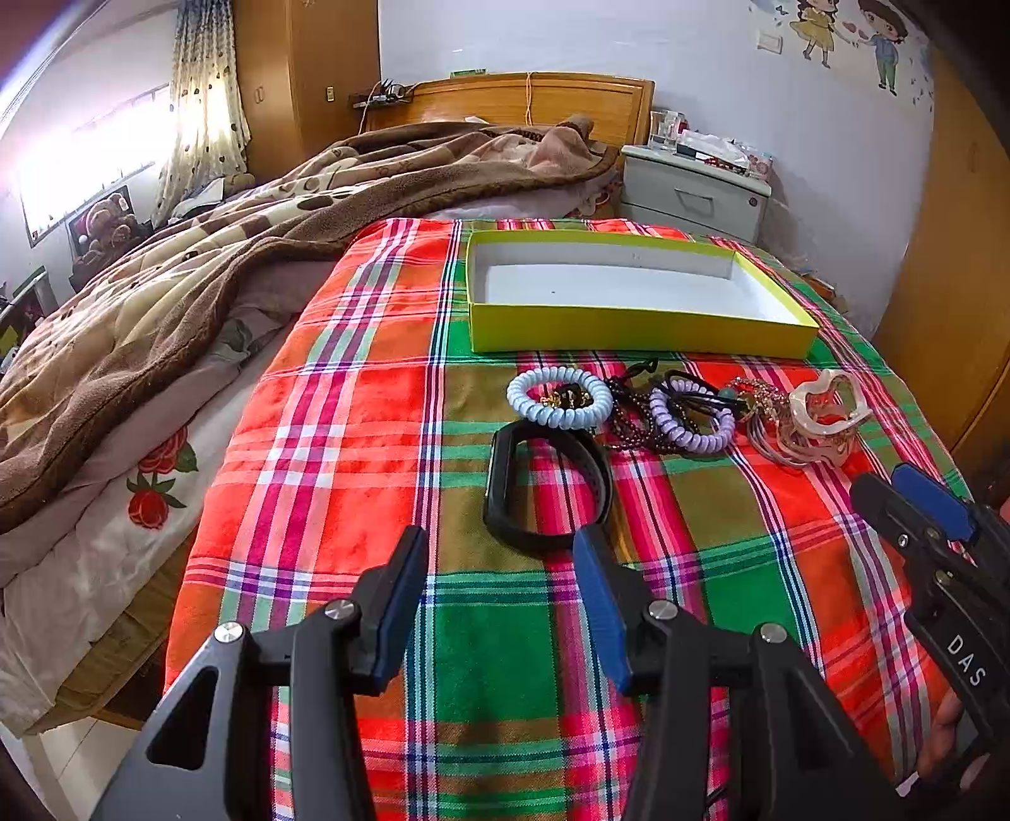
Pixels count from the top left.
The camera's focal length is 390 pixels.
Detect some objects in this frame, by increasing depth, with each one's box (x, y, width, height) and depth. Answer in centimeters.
1. black fitness band: [483, 419, 130, 137], 17.2 cm
2. purple spiral hair tie: [650, 379, 85, 76], 18.1 cm
3. black beaded bracelet: [604, 359, 76, 95], 19.1 cm
4. yellow green box: [466, 229, 352, 130], 29.6 cm
5. gray nightstand: [619, 145, 152, 98], 78.9 cm

